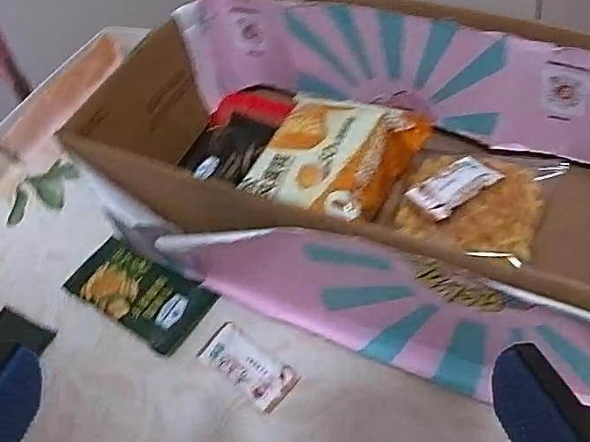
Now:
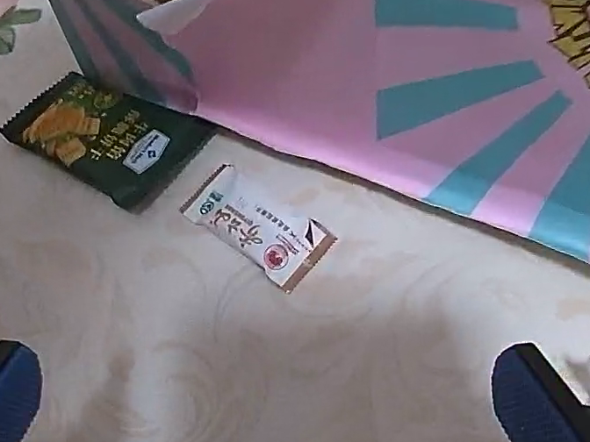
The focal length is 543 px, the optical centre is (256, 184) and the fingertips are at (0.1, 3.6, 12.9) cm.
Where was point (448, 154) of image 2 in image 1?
[374, 324]
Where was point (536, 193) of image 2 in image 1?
[438, 349]
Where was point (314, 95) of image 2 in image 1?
[281, 285]
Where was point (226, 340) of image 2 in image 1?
out of view
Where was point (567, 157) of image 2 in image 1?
[448, 334]
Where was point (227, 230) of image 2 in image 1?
[227, 372]
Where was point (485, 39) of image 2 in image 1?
[377, 273]
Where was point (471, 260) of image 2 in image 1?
[392, 393]
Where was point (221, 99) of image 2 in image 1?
[221, 278]
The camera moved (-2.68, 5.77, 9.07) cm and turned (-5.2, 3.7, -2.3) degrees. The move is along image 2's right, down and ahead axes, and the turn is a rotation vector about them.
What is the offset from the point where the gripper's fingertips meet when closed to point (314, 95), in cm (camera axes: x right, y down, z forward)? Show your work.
Same point in image 1: (281, 285)
Lens distortion: small
Corrected for the turn = (281, 285) rotated by (5.2, -3.7, 2.3) degrees = (243, 235)
Shift in y = 235 - 95 = 140 px
Pixels from centre = 235 - 184 = 51 px
Depth = (focal length * move down - pixels from centre * move ahead) / shift = (543 * 5.77 - 51 * 9.07) / 140 = (3133.11 - 462.57) / 140 = 2670.54 / 140 = 19.1 cm
Right of the camera = (x - centre x) * depth / focal length = (314 - 256) * 19.1 / 543 = 2.0 cm
Down from the camera = (y - centre y) * depth / focal length = (95 - 184) * 19.1 / 543 = -3.1 cm
Offset = (right, down, depth) - fingertips = (2.0, -3.1, 19.1) - (0.1, 3.6, 12.9) = (1.9, -6.7, 6.2) cm
Between the fingers? no
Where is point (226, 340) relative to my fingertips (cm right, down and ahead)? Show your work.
Same point in image 1: out of view, so can't triangulate
Depth by eye ~ 16.7 cm
Right of the camera ~ -0.9 cm
Down from the camera ~ 5.0 cm
Offset = (right, down, depth) - fingertips = (-0.9, 5.0, 16.7) - (0.1, 3.6, 12.9) = (-1.0, 1.4, 3.8) cm
Between the fingers? no
